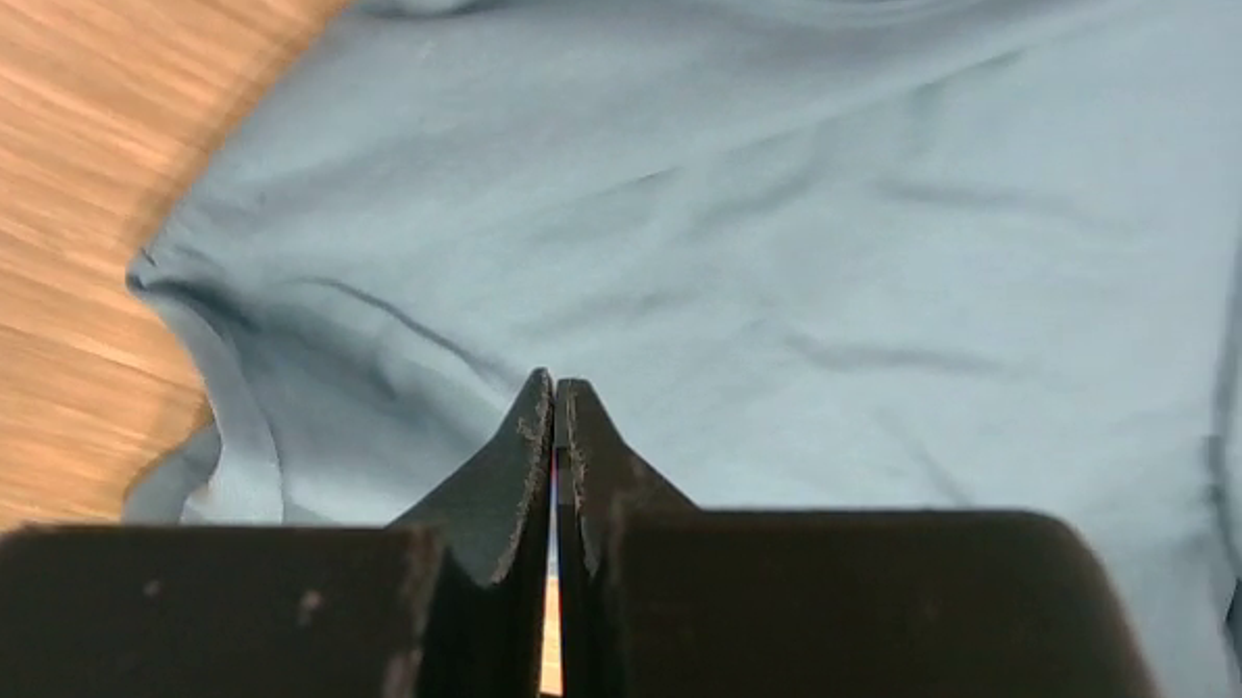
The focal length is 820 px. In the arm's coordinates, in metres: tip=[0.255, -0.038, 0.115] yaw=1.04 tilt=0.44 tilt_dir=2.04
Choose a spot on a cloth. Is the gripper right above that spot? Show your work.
Cloth: pixel (799, 115)
Where the gripper would land: (471, 181)
Gap right in the picture ~ 0.101 m
Gap up in the picture ~ 0.013 m
Picture right, in the arm's axes = (cos(yaw), sin(yaw)) = (cos(1.04), sin(1.04)) = (0.506, 0.862)
Picture up, in the arm's axes = (-sin(yaw), cos(yaw)) = (-0.862, 0.506)
Move = gap right * picture right + gap up * picture up = 0.101 * (0.506, 0.862) + 0.013 * (-0.862, 0.506) = (0.040, 0.094) m
New position = tip + move = (0.255, -0.038) + (0.040, 0.094) = (0.295, 0.056) m
Length of the move = sqrt(0.040**2 + 0.094**2) = 0.102 m
Lined up (within 0.02 m)? 0.102 >= 0.02, so no
